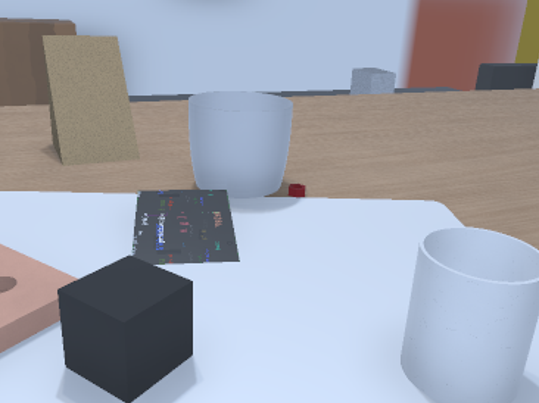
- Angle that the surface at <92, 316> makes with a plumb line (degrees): 1
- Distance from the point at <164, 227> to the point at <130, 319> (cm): 22.2
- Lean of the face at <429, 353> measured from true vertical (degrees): 0
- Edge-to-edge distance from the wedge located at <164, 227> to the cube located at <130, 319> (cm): 8.7
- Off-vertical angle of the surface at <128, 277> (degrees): 90
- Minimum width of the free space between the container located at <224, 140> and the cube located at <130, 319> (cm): 24.7
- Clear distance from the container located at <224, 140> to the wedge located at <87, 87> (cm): 10.5
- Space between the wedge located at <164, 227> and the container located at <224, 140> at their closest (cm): 2.3
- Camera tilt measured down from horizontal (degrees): 22
